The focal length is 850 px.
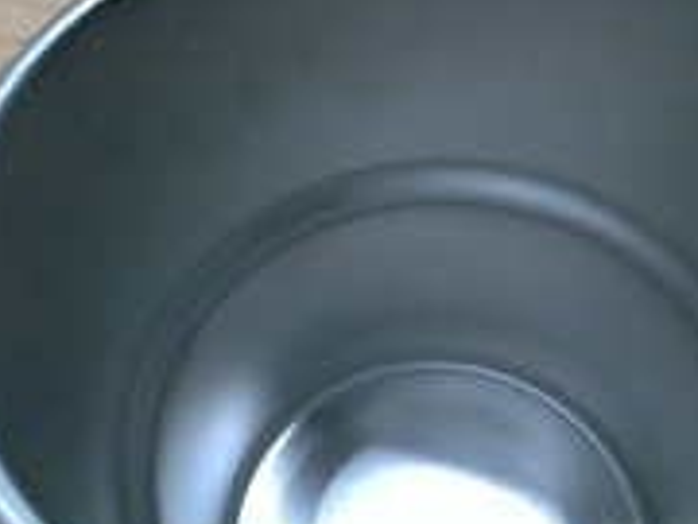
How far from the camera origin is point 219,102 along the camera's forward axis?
0.078 m

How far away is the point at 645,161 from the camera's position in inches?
3.12

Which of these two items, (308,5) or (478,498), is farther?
(478,498)

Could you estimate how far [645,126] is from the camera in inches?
3.05

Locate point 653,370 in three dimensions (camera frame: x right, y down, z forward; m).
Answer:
(0.032, 0.011, 0.089)

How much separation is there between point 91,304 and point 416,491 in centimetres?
4.7

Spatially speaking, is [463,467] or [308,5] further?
[463,467]

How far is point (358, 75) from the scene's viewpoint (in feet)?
0.267

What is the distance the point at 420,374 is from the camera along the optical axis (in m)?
0.105

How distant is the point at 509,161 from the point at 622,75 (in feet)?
0.048

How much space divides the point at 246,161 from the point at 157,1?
0.019 metres

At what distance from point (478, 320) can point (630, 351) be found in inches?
0.69

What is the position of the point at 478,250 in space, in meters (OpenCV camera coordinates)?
(0.014, -0.001, 0.093)

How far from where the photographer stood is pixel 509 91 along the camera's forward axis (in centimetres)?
8.2

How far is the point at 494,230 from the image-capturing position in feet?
0.300

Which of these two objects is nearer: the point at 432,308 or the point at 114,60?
the point at 114,60

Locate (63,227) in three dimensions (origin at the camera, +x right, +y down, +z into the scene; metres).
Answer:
(-0.023, -0.003, 0.068)

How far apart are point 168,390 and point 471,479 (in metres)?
0.038

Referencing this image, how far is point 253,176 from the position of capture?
84 mm

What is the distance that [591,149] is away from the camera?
8.2 centimetres

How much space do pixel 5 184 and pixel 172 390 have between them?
33 millimetres
